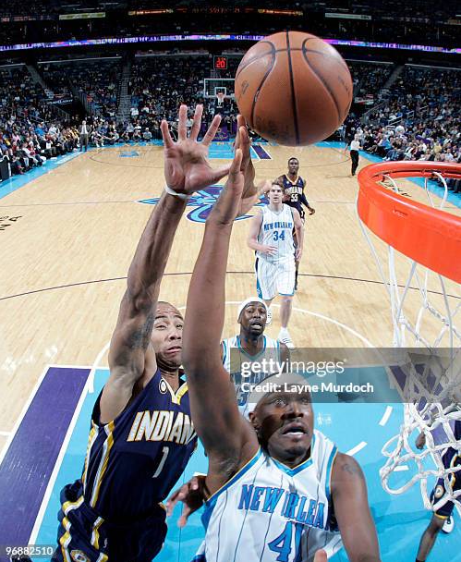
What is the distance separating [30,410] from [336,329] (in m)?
3.51

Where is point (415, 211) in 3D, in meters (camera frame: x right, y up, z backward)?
(0.82, 0.31, -2.20)

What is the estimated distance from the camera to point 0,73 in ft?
96.2

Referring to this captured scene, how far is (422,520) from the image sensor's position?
11.7 feet

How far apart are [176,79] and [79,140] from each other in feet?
40.8

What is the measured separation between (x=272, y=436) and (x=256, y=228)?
165 inches

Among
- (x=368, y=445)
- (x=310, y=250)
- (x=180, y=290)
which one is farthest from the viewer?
(x=310, y=250)

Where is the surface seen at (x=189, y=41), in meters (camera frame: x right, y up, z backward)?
(-2.54, 15.00, -31.03)

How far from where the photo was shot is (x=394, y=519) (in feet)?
11.6

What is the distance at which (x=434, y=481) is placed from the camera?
3.86 m

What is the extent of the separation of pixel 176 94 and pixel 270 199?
87.8 feet

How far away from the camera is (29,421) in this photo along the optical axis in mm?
4463

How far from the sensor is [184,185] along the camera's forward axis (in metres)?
1.62

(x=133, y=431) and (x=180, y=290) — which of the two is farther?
(x=180, y=290)

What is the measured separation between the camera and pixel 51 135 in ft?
63.7

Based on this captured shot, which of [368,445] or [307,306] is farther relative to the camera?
[307,306]

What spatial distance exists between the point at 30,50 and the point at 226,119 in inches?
528

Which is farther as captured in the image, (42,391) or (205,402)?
(42,391)

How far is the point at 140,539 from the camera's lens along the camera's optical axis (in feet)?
7.91

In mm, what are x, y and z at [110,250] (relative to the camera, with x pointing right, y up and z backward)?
(-2123, 531, -8764)

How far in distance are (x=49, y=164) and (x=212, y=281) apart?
718 inches

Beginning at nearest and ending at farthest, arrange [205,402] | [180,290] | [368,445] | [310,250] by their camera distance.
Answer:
[205,402], [368,445], [180,290], [310,250]

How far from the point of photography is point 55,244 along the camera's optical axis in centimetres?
918
